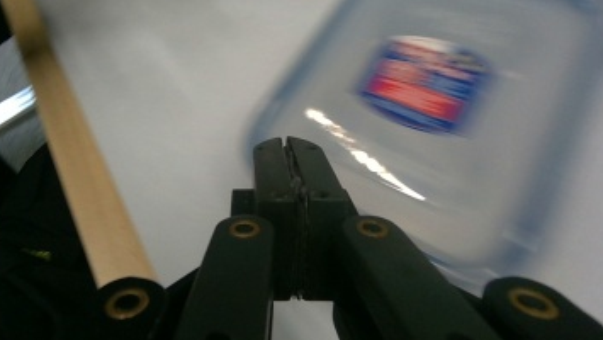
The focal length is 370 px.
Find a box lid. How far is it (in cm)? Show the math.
Pixel: (437, 106)
Edges: (336, 10), (564, 162)
Size in pixels = √((564 − 336)² + (162 − 10)²) = 274 px
Actual size ≈ 13.9 cm
Depth = focal length × actual size ÷ size in pixels = 370 × 13.9 ÷ 274 = 18.8 cm
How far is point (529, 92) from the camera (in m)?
0.175
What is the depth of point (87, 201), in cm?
21.0
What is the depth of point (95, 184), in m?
0.211
